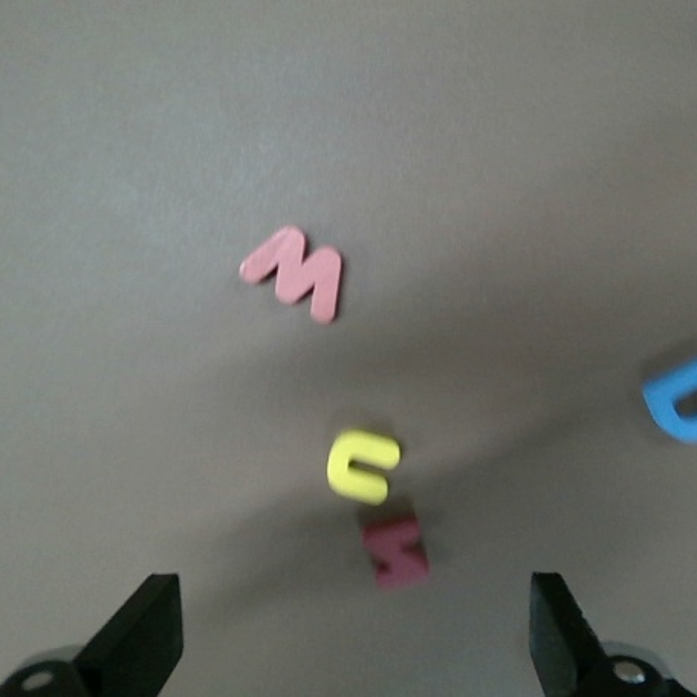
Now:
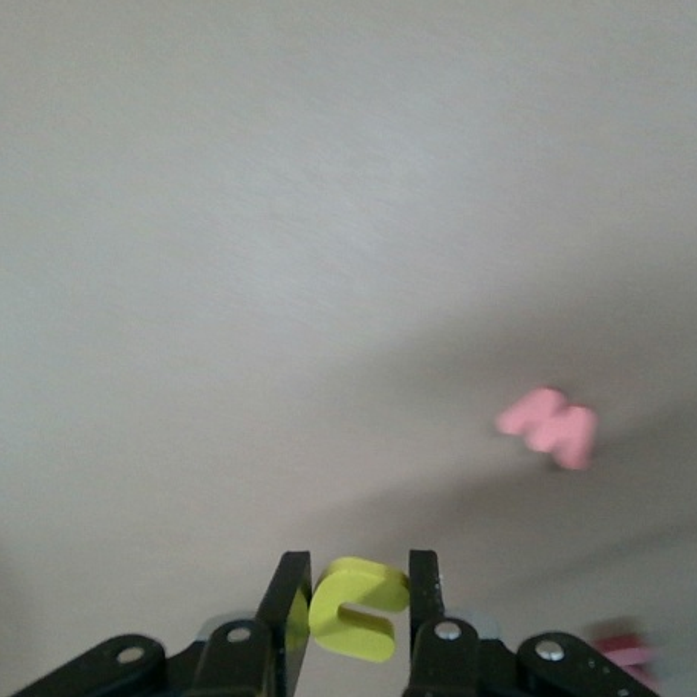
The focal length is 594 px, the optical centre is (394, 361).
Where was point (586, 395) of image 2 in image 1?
[337, 241]
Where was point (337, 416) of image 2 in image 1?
[46, 272]
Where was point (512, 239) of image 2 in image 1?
[244, 55]
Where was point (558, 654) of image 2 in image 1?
on the gripper
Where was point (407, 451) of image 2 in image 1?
[135, 313]
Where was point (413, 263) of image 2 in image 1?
[128, 82]
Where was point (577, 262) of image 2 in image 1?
[319, 85]
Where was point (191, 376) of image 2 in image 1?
out of view
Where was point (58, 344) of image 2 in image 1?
out of view
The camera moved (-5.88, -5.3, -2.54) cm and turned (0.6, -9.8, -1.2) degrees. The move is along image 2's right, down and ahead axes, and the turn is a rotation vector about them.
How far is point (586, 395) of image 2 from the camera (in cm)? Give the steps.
In image 1: (337, 241)
Lens distortion: small
Without the rotation = (337, 241) rotated by (-0.6, 9.8, 1.2) degrees = (441, 248)
Shift in y = 248 - 395 = -147 px
Pixels from centre = 248 - 361 = -113 px
Depth = (focal length * move down - pixels from centre * move ahead) / shift = (594 * (-5.3) - (-113) * (-2.54)) / (-147) = (-3148.2 - 287.02) / (-147) = -3435.22 / (-147) = 23.4 cm
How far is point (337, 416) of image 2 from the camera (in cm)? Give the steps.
In image 1: (46, 272)
Lens distortion: small
Without the rotation = (46, 272) rotated by (-0.6, 9.8, 1.2) degrees = (173, 279)
Shift in x = 173 - 337 = -164 px
Pixels from centre = 173 - 394 = -221 px
Depth = (focal length * move right - pixels from centre * move ahead) / shift = (594 * (-5.88) - (-221) * (-2.54)) / (-164) = (-3492.72 - 561.34) / (-164) = -4054.06 / (-164) = 24.7 cm
